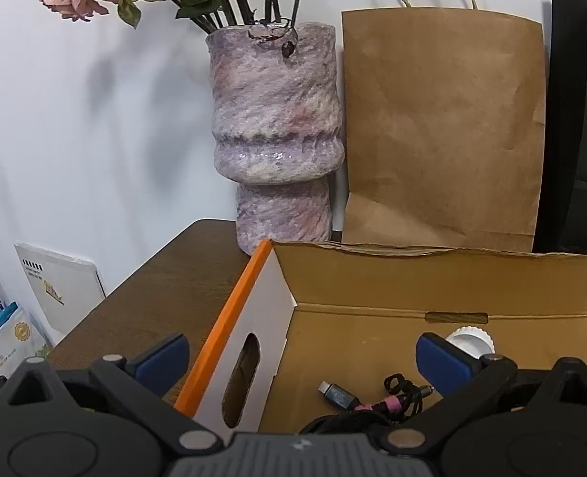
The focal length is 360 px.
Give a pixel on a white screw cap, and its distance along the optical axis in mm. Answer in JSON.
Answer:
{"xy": [473, 341], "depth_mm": 211}

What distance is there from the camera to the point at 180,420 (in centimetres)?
6.5

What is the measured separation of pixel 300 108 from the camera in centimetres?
29.6

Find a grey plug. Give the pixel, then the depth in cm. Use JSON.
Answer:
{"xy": [353, 400], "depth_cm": 20.8}

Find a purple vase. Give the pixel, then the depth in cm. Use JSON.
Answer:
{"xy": [277, 130], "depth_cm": 29.9}

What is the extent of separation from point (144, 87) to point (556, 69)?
0.529m

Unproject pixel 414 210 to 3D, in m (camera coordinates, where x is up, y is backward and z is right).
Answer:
(0.029, -0.348, 0.122)

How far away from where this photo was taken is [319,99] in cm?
30.4

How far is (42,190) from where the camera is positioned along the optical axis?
66.8cm

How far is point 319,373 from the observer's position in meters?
0.244

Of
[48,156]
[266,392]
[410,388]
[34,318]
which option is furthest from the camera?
[34,318]

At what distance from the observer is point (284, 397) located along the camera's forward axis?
0.226 m

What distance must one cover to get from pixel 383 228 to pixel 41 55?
0.702 metres

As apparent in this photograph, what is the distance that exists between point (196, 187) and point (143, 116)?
14.3cm

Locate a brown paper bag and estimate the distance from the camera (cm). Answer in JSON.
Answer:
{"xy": [444, 130], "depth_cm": 30.3}

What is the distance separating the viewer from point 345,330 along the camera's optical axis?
0.280m

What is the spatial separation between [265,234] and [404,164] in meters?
0.157

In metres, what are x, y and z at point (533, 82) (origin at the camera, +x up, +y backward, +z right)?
(0.150, -0.257, 0.225)

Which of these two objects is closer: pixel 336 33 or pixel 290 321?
pixel 290 321

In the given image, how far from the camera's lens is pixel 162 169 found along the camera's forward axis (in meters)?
0.523

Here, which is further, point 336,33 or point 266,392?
point 336,33
